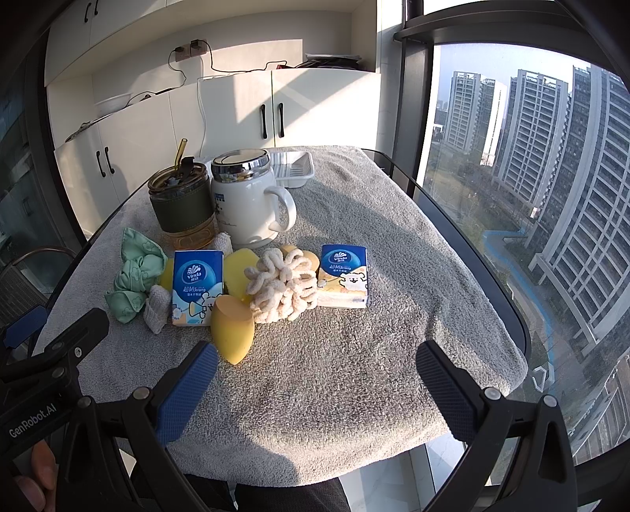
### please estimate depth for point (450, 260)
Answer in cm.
31.1 cm.

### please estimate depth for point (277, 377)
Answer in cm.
19.4 cm.

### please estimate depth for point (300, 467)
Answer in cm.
14.8 cm.

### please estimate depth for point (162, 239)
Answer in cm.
34.2 cm.

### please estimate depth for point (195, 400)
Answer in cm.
8.1 cm.

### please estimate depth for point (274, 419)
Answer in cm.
16.5 cm.

